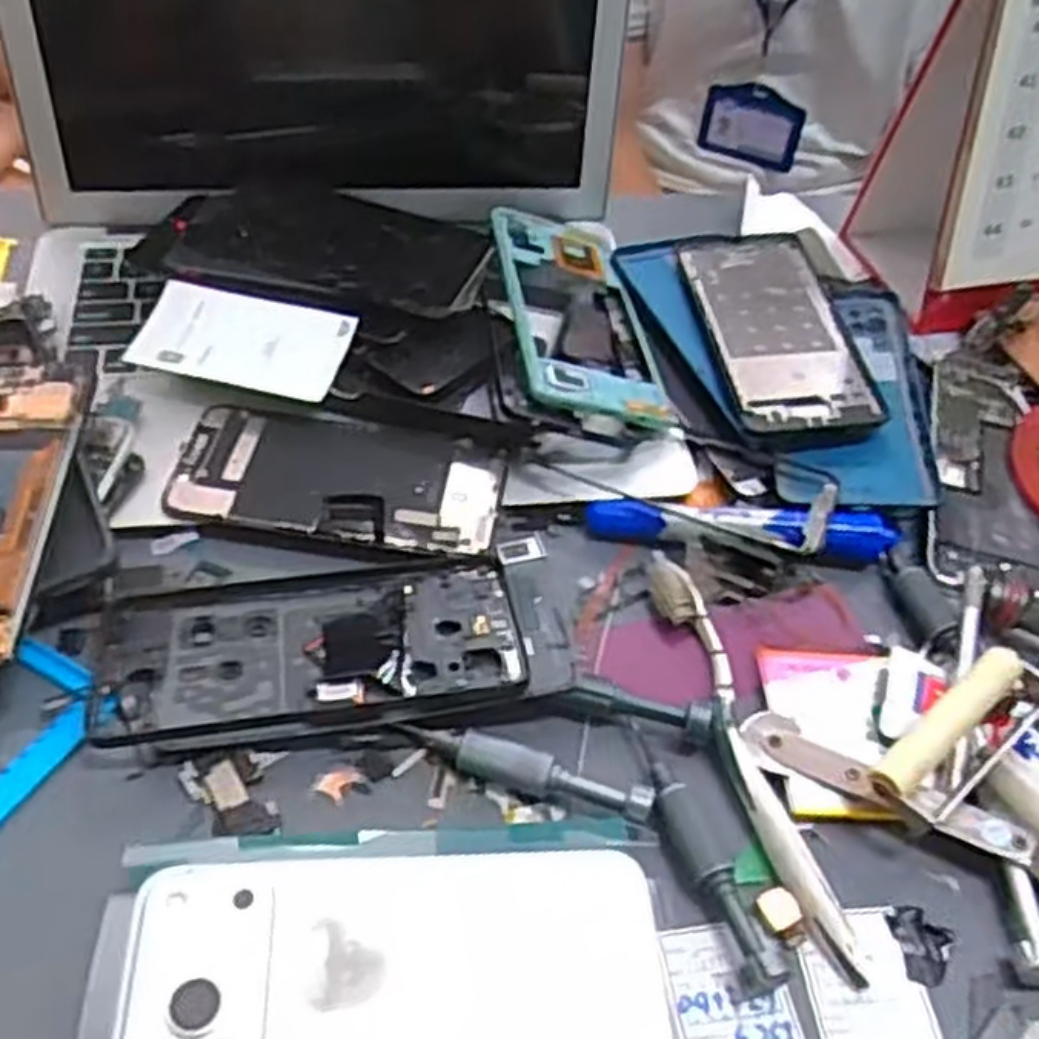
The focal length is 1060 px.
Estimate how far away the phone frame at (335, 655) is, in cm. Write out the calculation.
Edges: (96, 681), (517, 627)
Actual size ≈ 16.9 cm
Size in the image = sqrt((517 - 96)^2 + (681 - 627)^2) = 424 px
Distance from the camera = focal length * actual size / size in the image = 1060 * 16.9 / 424 = 42.2 cm
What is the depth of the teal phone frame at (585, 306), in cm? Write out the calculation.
Edges: (492, 211), (674, 427)
Actual size ≈ 14.7 cm
Size in the image = sqrt((674 - 492)^2 + (427 - 211)^2) = 282 px
Distance from the camera = focal length * actual size / size in the image = 1060 * 14.7 / 282 = 55.3 cm
